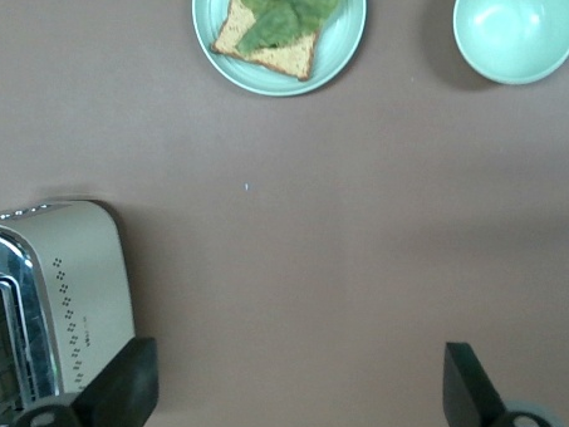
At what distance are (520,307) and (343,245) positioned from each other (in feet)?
0.769

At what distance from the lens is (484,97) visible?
0.550 meters

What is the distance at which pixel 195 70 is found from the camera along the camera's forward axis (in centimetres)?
59.0

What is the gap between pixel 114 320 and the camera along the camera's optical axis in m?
0.592

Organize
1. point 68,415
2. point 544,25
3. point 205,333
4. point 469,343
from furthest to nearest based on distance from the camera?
point 205,333 → point 469,343 → point 544,25 → point 68,415

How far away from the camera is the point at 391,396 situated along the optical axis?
62.9 centimetres

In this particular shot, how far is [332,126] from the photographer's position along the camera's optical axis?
580mm

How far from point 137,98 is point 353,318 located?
0.381 m

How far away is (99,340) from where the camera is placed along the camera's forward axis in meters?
0.561

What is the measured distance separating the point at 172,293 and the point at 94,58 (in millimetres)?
306

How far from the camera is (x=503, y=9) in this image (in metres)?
0.521

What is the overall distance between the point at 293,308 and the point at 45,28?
18.03 inches

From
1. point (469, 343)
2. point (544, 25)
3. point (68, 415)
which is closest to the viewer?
point (68, 415)

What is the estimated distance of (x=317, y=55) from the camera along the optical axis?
0.561 m

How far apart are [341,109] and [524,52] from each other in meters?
0.221

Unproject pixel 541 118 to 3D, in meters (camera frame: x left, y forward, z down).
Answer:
(-0.306, 0.545, -0.112)

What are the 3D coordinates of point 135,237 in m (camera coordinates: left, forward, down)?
(0.187, 0.636, 0.030)

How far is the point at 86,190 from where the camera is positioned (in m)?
0.634

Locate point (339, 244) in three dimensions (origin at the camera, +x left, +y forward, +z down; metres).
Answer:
(-0.069, 0.603, 0.038)

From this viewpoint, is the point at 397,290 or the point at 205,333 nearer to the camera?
the point at 397,290

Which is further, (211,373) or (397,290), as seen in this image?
(211,373)

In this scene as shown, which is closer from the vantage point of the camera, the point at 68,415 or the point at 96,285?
the point at 68,415

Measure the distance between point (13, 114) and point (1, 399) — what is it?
33.1 centimetres
